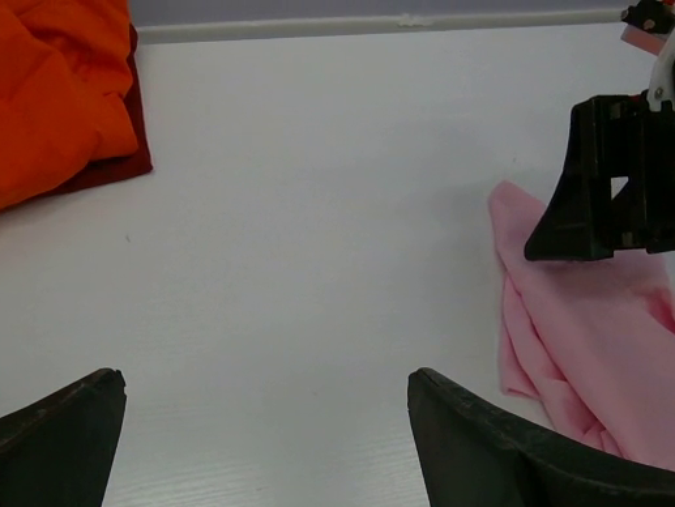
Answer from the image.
the main pink cloth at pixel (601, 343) side relative to gripper (left/right) = right
lens-to-main pink cloth distance (millimeters) = 370
